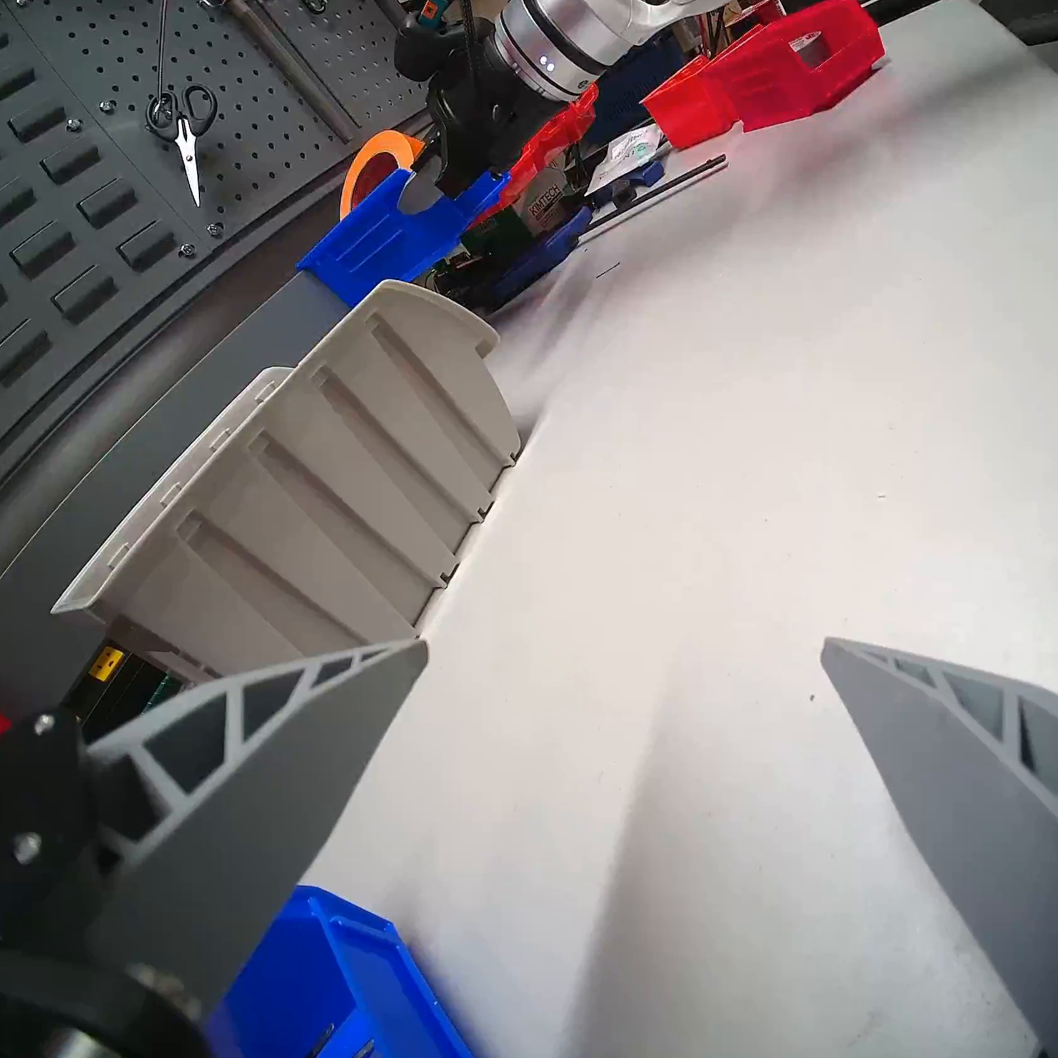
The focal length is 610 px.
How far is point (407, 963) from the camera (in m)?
0.152
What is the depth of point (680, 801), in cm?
16.0
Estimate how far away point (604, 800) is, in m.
0.173
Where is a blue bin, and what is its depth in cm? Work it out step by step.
Pixel: (380, 242)
Edge pixels: (373, 190), (438, 260)
Span in pixels = √((438 - 373)² + (260 - 190)²) = 96 px
Physical span ≈ 7.7 cm
Distance = focal length × physical span / span in pixels = 610 × 7.7 / 96 = 48.9 cm
